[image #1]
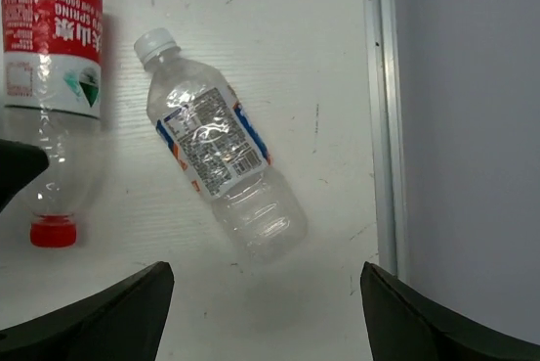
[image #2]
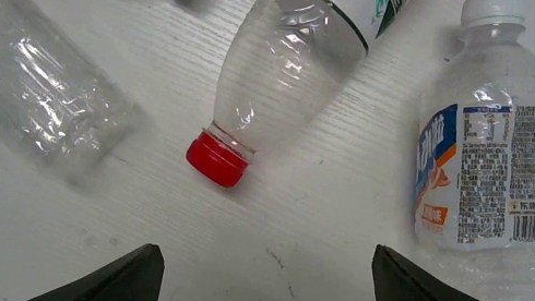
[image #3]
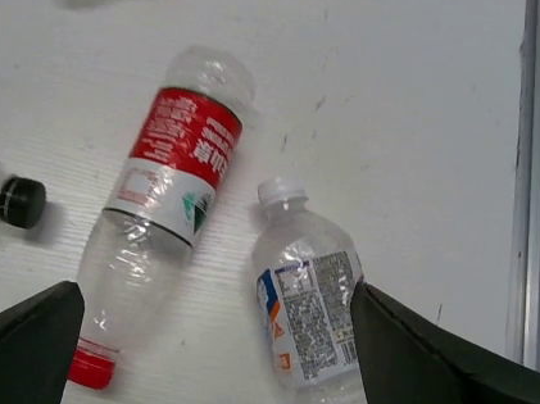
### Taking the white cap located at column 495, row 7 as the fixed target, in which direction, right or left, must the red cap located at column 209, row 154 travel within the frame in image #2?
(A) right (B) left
(A)

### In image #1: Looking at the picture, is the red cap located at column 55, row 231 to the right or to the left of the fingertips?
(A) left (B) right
(A)

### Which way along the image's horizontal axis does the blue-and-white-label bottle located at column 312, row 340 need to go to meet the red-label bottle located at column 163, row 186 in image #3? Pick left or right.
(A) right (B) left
(B)

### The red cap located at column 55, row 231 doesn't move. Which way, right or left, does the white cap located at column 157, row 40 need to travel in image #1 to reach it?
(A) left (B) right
(A)

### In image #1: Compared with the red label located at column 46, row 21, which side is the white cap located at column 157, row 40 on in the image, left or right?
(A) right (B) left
(A)

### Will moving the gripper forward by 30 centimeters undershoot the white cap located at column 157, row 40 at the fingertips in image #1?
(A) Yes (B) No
(B)

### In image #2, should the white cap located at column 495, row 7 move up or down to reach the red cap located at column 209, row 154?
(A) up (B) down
(B)

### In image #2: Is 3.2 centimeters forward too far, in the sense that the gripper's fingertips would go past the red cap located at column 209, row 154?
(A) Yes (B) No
(B)

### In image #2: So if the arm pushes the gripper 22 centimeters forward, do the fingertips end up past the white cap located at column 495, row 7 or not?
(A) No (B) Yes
(B)

